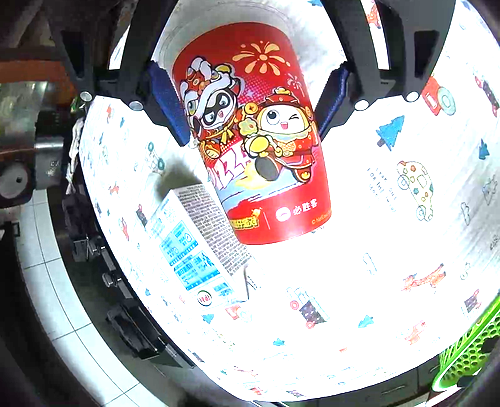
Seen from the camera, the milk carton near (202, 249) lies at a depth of fourteen centimetres.
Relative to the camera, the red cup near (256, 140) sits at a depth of eight centimetres.
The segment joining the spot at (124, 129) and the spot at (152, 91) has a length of twenty-four centimetres.
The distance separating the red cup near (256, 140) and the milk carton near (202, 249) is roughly ten centimetres.
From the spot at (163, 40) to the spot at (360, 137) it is twenty-seven centimetres.
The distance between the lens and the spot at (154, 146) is twenty-one centimetres.
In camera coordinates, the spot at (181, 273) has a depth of sixteen centimetres.
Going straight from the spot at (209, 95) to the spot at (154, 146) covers seventeen centimetres.
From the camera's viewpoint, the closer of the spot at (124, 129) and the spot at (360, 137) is the spot at (360, 137).
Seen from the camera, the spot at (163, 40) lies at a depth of nineteen centimetres.
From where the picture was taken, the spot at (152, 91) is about six centimetres away.
